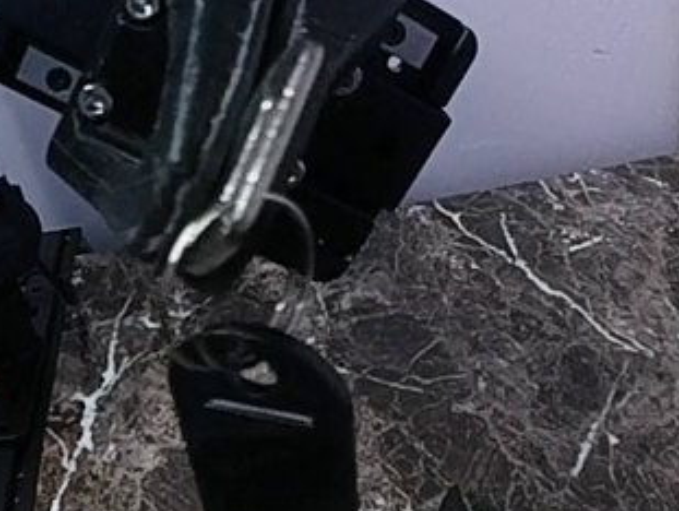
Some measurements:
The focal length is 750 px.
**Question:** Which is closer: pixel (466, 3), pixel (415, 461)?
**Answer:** Pixel (415, 461).

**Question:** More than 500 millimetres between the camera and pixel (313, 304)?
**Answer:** Yes.

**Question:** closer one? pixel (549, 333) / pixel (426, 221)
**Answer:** Pixel (549, 333).

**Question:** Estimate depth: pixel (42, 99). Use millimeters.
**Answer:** About 160 millimetres.

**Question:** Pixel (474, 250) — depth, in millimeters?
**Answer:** About 655 millimetres.

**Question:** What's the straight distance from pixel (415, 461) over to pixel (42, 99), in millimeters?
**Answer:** About 350 millimetres.

